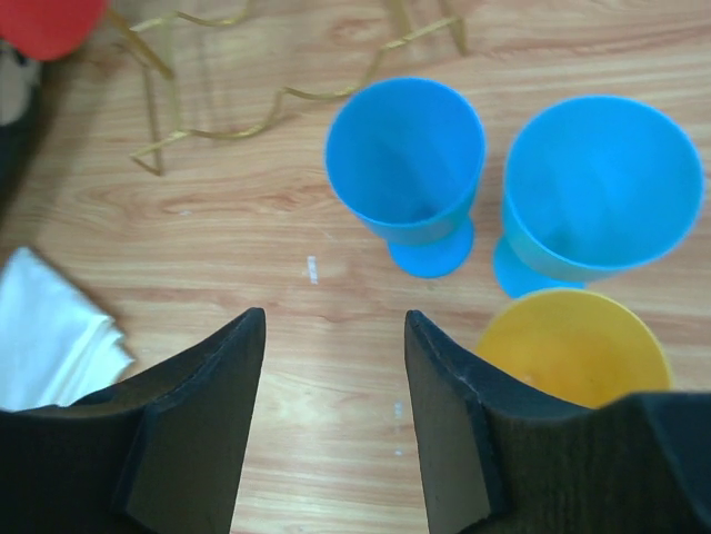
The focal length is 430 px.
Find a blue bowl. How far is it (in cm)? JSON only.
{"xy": [603, 175], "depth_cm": 24.5}
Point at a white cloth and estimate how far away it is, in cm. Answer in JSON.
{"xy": [62, 353], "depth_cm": 41.7}
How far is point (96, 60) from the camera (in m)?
0.532
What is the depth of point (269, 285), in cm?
40.4
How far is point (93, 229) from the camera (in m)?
0.471
